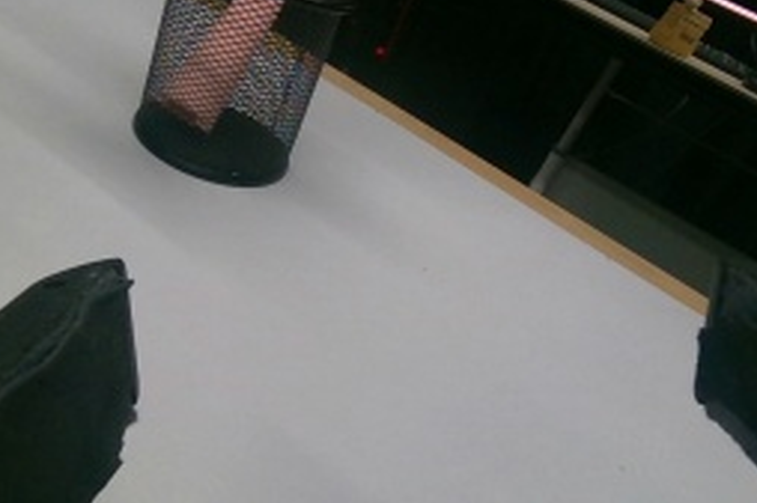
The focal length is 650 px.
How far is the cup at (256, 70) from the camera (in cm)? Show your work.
Physical size ≈ 7.5 cm
Opposite edges: (158, 33), (311, 92)
Size in pixels = sqrt((311 - 158)^2 + (92 - 33)^2) = 164 px
Distance = focal length * physical size / size in pixels = 650 * 7.5 / 164 = 29.7 cm
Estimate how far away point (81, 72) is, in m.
0.357
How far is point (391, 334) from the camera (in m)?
0.273
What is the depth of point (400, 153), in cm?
44.7
